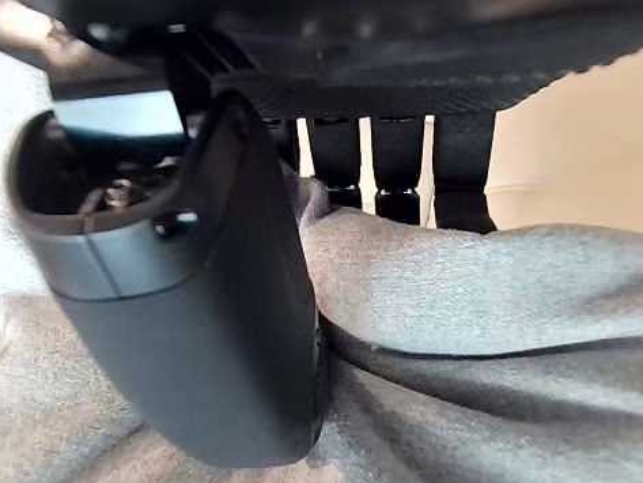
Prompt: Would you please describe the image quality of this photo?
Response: The photo is brightly lit but rather soft, with some blurry areas.

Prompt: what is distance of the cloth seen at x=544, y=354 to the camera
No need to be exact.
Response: 0.08 metres

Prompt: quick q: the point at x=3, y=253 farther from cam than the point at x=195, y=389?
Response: yes

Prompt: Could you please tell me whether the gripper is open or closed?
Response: Sorry, it isn't clear here.

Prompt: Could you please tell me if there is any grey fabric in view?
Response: Yes, there is.

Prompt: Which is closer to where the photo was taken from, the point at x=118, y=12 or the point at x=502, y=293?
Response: the point at x=118, y=12

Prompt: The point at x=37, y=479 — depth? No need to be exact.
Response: 0.09 metres

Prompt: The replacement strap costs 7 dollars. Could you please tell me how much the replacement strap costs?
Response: The replacement strap costs 7 dollars.

